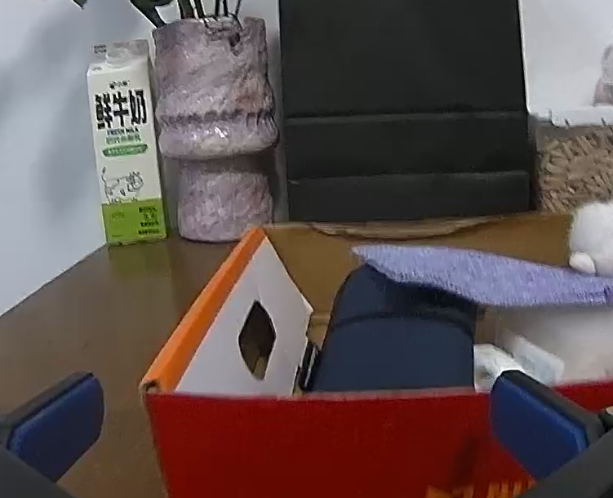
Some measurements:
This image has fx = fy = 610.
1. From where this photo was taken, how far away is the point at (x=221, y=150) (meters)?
About 0.627 meters.
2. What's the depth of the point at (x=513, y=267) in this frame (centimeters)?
About 31.1 centimeters.
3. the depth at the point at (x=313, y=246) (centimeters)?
About 40.1 centimeters.
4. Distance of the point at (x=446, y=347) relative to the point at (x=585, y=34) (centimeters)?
About 58.4 centimeters.
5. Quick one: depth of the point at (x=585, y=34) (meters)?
About 0.659 meters.
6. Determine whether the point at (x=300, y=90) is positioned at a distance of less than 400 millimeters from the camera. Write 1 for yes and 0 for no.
0
